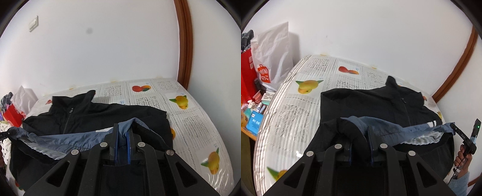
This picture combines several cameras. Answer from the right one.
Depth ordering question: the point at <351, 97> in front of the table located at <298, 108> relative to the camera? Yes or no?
no
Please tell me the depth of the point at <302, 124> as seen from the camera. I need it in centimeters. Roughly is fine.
16
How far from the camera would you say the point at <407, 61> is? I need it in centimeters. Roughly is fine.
40
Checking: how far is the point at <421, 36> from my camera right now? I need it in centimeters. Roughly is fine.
29
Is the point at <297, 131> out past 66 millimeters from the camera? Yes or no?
yes
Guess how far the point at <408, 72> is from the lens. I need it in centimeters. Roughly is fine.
45
